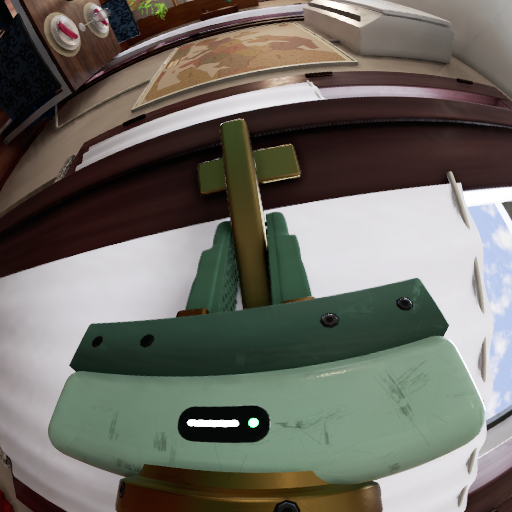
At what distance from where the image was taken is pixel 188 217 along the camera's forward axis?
191 millimetres

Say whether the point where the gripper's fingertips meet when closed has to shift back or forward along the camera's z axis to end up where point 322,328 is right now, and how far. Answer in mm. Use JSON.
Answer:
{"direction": "back", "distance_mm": 95}

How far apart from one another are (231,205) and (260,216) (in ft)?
0.06

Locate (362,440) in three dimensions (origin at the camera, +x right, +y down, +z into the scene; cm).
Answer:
(1.9, 3.3, 3.3)

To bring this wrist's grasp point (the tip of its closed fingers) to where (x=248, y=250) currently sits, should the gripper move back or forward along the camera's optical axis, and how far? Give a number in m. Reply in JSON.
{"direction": "back", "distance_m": 0.026}

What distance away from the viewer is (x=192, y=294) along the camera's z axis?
0.10m

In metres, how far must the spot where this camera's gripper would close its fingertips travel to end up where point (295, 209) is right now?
0.04

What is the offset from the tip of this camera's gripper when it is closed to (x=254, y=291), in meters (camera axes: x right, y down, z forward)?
(0.001, 0.033, -0.029)

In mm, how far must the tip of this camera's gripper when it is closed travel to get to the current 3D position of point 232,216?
24

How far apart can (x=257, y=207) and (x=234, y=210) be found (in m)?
0.01

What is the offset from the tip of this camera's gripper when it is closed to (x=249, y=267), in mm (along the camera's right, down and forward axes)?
(-1, 21, -27)

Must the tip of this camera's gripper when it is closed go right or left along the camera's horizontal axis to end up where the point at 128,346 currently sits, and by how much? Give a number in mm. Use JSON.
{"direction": "left", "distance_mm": 35}

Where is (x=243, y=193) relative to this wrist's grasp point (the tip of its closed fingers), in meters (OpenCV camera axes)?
(-0.005, -0.018, -0.021)

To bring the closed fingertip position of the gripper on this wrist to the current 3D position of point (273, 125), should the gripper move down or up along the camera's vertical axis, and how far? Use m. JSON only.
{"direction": "up", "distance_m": 0.089}

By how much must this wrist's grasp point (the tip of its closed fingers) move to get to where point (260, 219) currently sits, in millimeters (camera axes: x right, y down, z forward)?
(4, -4, -23)

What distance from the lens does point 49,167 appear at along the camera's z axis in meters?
0.76

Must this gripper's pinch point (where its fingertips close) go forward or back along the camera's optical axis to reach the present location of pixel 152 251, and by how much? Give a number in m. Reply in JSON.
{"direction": "forward", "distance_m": 0.034}

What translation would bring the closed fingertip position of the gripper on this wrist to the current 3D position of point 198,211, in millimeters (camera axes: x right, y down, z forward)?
(-43, -19, 38)

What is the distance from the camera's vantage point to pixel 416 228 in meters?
0.16

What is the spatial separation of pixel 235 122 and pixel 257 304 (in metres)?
0.11
